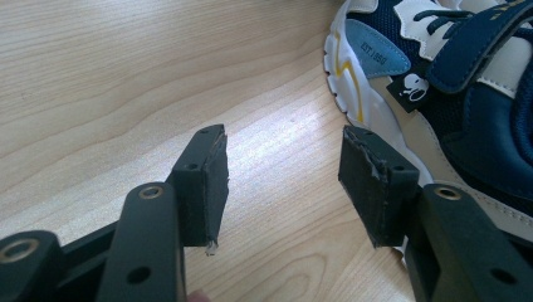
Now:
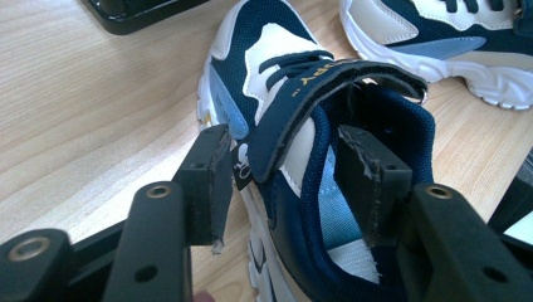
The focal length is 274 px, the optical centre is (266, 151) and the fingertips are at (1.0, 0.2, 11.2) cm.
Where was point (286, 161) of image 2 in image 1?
[485, 73]
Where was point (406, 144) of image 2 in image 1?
out of view
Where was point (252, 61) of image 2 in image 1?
[403, 13]
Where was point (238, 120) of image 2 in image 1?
[398, 57]
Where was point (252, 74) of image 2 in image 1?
[407, 23]
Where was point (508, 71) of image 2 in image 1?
out of view
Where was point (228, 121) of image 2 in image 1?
[383, 60]
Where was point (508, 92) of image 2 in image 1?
out of view
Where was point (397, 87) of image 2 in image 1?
out of view
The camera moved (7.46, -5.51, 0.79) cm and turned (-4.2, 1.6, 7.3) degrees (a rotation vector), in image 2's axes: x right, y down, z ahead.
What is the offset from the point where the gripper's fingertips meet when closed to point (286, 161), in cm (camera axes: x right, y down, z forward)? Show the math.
In image 1: (485, 73)
Lens distortion: small
With the camera's turn undone = (485, 73) rotated by (4.2, -1.6, -7.3) degrees = (466, 26)
Parallax in x = 466 - 286 = 180 px
Pixels from centre = 466 - 266 = 200 px
Depth = (focal length × move right - pixels from centre × move ahead) / parallax = (274 × 7.46 - 200 × 0.79) / 180 = (2044.04 - 158) / 180 = 1886.04 / 180 = 10.5 cm
Right of the camera = (x - centre x) × depth / focal length = (286 - 266) × 10.5 / 274 = 0.8 cm
Down from the camera = (y - centre y) × depth / focal length = (161 - 151) × 10.5 / 274 = 0.4 cm
Offset = (right, down, depth) - fingertips = (0.8, 0.4, 10.5) - (1.0, 0.2, 11.2) = (-0.2, 0.2, -0.7) cm
If I closed now, would that point be between the fingertips? yes
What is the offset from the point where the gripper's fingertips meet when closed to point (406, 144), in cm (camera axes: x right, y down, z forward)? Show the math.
In image 1: out of view, so can't triangulate
Depth by eye ≈ 11.1 cm
Right of the camera = (x - centre x) × depth / focal length = (406 - 266) × 11.1 / 274 = 5.7 cm
Down from the camera = (y - centre y) × depth / focal length = (144 - 151) × 11.1 / 274 = -0.3 cm
Offset = (right, down, depth) - fingertips = (5.7, -0.3, 11.1) - (1.0, 0.2, 11.2) = (4.7, -0.5, -0.1) cm
If I closed now, would that point be between the fingertips? maybe
